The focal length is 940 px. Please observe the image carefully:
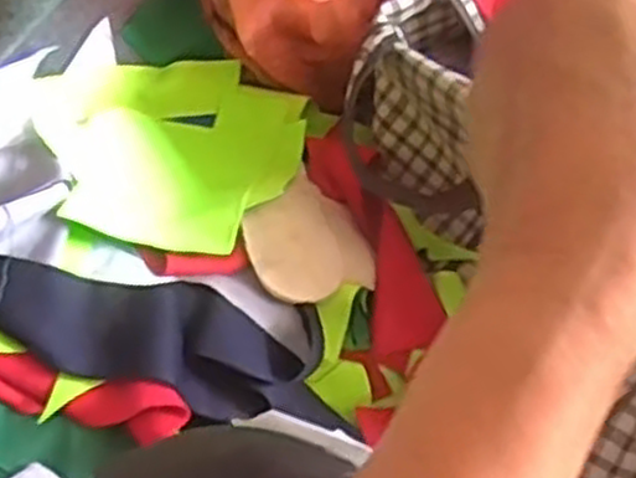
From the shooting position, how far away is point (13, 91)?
2.062 feet

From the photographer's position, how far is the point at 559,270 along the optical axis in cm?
19.6

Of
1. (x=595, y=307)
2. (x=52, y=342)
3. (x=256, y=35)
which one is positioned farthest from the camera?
(x=256, y=35)

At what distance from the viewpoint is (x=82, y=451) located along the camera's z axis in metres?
0.572

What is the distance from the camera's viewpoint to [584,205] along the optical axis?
19.8 centimetres

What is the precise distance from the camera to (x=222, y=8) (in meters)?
0.702

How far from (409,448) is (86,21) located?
21.98 inches

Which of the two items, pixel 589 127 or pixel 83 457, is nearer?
pixel 589 127

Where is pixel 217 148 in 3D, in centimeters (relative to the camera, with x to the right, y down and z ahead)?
(-7.7, -6.9, 71.8)

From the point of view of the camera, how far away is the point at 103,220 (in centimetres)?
59.2

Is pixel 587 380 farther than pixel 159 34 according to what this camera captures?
No

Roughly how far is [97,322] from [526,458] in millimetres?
427

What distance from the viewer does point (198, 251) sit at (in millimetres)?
610

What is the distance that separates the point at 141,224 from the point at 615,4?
0.433 m

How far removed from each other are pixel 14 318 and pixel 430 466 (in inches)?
16.64

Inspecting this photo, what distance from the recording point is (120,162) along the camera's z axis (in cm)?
63.9

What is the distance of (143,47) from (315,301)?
9.59 inches

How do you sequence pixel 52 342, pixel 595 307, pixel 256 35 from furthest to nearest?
1. pixel 256 35
2. pixel 52 342
3. pixel 595 307

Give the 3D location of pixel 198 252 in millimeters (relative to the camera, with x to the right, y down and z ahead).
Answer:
(-77, 9, 610)

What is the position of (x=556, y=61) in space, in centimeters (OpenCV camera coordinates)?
(5.4, -4.1, 21.6)

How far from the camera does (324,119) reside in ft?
2.458

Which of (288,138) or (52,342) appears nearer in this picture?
(52,342)

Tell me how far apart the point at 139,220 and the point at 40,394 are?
0.125m
